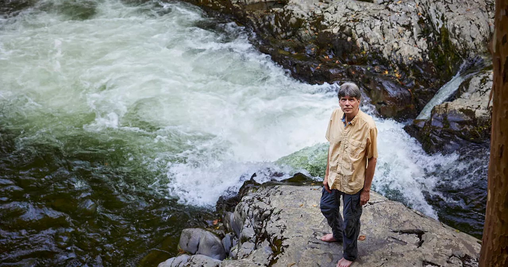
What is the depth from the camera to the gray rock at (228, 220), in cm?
637.1
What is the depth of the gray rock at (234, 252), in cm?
534.4
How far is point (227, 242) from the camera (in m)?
5.953
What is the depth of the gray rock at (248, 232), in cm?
536.7
